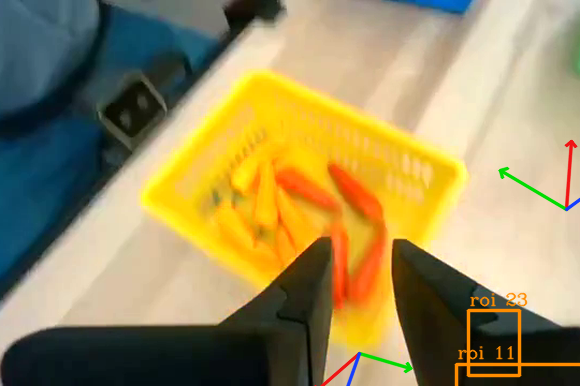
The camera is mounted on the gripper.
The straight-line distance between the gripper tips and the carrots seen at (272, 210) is 13.0cm.
